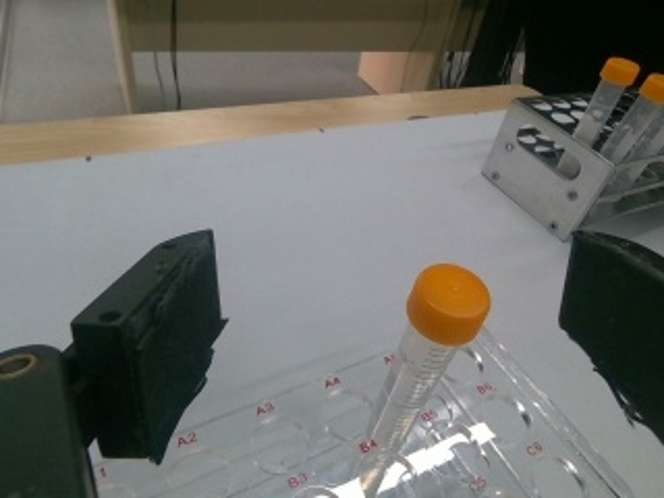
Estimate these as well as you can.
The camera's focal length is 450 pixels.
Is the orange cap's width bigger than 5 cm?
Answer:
Nope.
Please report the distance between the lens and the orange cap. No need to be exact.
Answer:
Maybe 12 cm.
